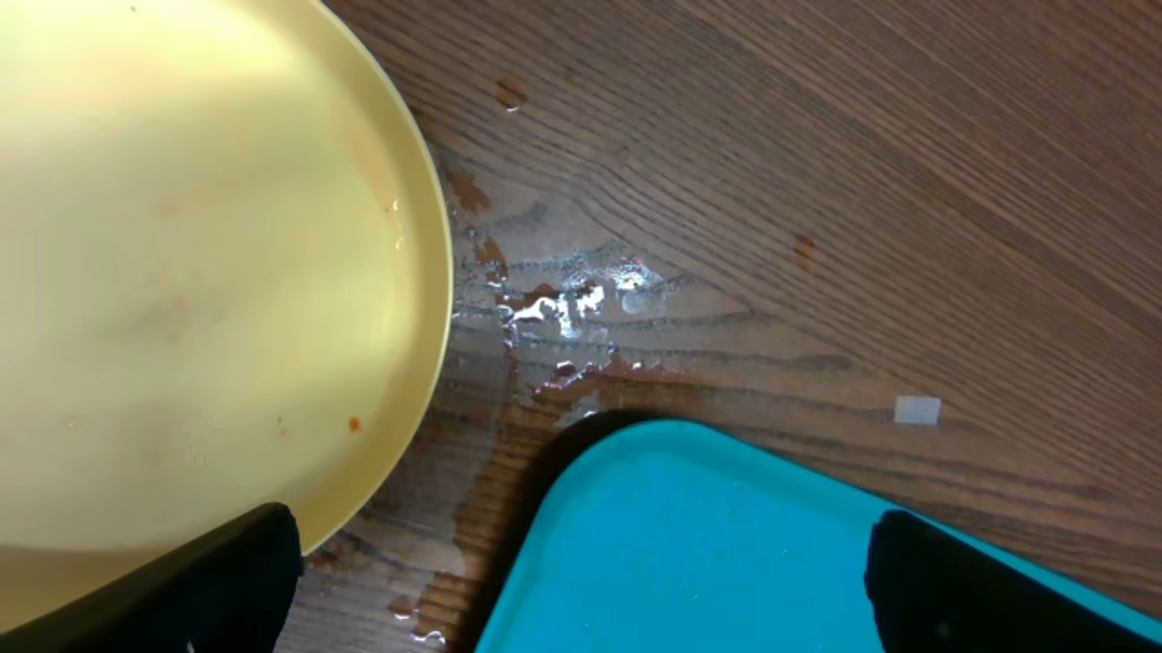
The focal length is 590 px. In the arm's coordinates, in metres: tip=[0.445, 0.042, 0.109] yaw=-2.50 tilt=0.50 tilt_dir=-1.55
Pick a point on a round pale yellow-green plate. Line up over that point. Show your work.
Round pale yellow-green plate: at (227, 253)
Spot straight below the gripper: (479, 408)
Offset right in the image ≈ -0.075 m
Offset up in the image ≈ 0.052 m
Image right, in the arm's axes = (cos(yaw), sin(yaw)) = (cos(-2.50), sin(-2.50)) = (-0.801, -0.598)
Image up, in the arm's axes = (-sin(yaw), cos(yaw)) = (0.598, -0.801)
Move = offset right · image right + offset up · image up = -0.075 · (-0.801, -0.598) + 0.052 · (0.598, -0.801) = (0.091, 0.003) m
Goal = tip + move = (0.445, 0.042) + (0.091, 0.003) = (0.536, 0.045) m
Length of the move = √(0.091² + 0.003²) = 0.091 m
Already lined up (within 0.02 m)? 0.091 ≥ 0.02, so no
